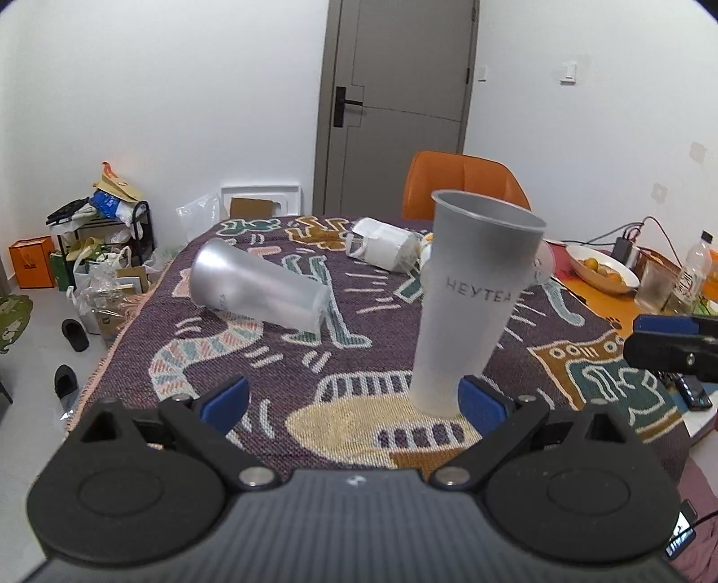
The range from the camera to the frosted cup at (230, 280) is 34.6 centimeters.
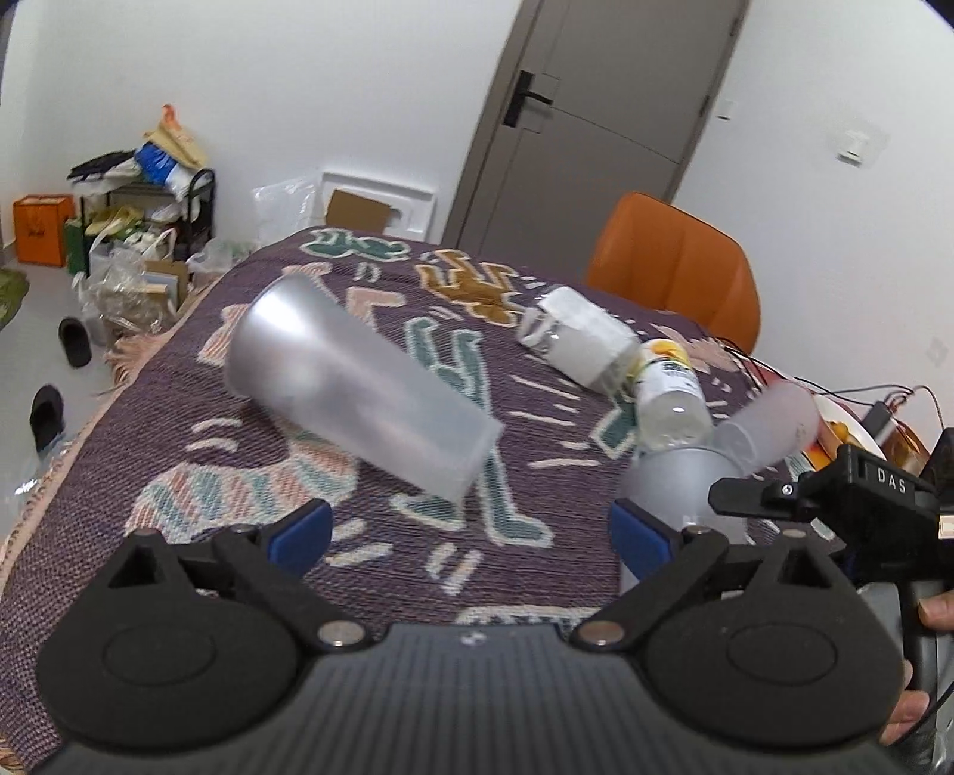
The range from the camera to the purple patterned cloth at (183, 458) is 21.0 centimeters.
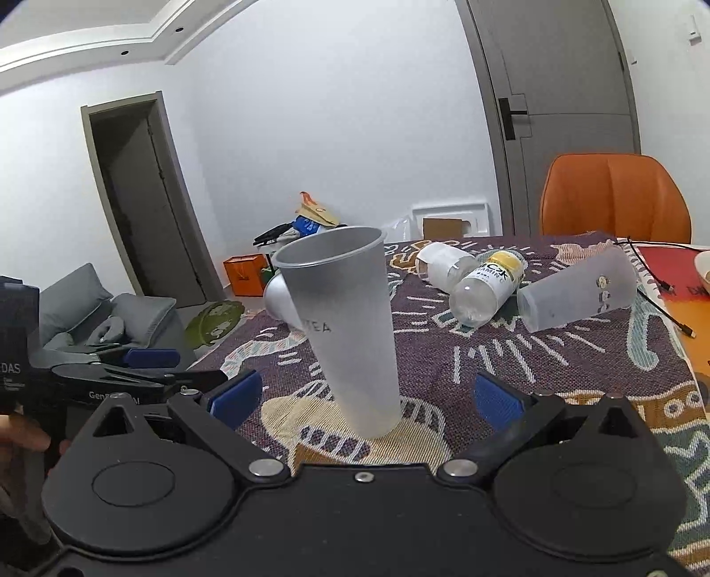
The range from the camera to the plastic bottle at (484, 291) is 38.7 centimeters.
